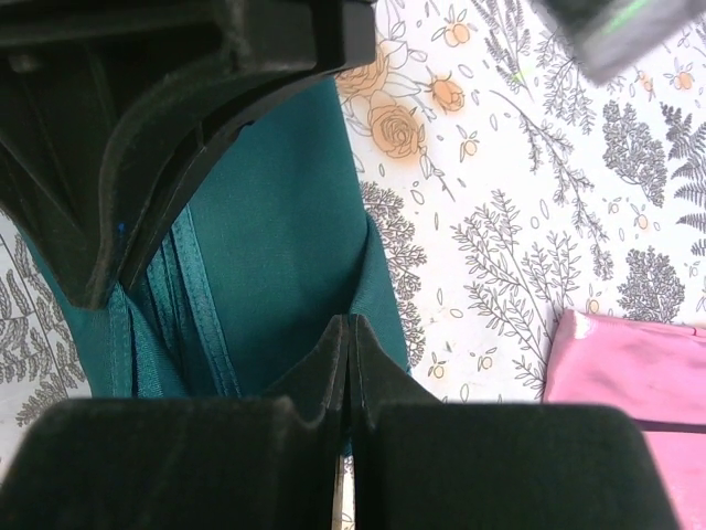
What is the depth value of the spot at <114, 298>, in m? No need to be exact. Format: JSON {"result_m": 0.13}
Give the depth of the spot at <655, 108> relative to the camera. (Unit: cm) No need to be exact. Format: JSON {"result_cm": 29}
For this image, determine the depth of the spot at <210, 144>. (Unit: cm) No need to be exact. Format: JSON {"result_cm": 11}
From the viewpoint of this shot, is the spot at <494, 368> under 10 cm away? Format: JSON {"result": false}
